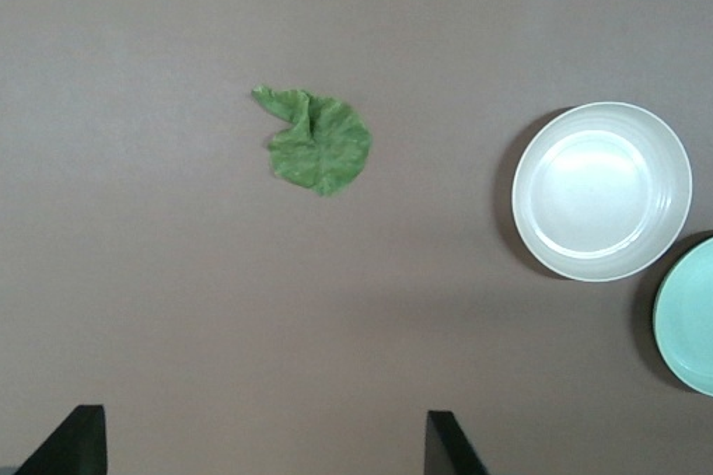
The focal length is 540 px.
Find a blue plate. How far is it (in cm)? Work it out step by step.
Position in the image: (699, 306)
Edge pixels: (699, 245), (699, 391)
Size in pixels = 391 - 245 = 146 px
Physical size ≈ 17.2 cm
Distance from the camera = focal length · physical size / size in pixels = 540 · 17.2 / 146 = 63.6 cm
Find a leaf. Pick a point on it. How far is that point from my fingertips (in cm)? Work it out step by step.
Where the fingertips would meet: at (267, 436), depth ≈ 16.4 cm
Leaf: at (320, 154), depth ≈ 61.0 cm
Forward = object depth - fingertip depth = 61.0 - 16.4 = 44.6 cm
Right of the fingertips ≈ 3.1 cm
Down from the fingertips ≈ -14.8 cm
Total distance = √(forward² + right² + down²) = √(44.6² + 3.1² + (-14.8)²) = 47.1 cm
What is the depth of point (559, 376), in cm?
64.3
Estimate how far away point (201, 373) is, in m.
0.645
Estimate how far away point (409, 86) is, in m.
0.602
